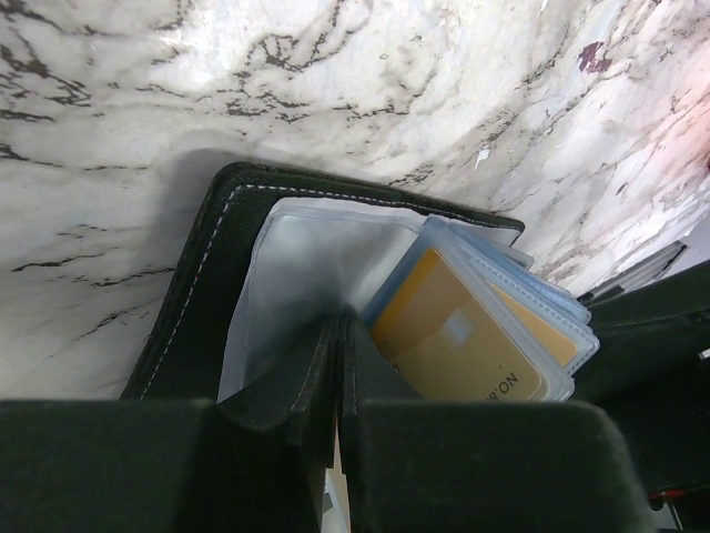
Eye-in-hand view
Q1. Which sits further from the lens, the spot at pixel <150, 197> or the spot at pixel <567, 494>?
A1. The spot at pixel <150, 197>.

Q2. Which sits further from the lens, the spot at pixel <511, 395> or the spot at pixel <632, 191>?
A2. The spot at pixel <632, 191>.

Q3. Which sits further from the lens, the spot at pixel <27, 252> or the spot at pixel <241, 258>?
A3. The spot at pixel <241, 258>.

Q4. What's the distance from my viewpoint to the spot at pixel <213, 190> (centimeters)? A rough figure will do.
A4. 8 cm.

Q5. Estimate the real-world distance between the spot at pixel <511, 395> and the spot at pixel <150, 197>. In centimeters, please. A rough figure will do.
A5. 9 cm.

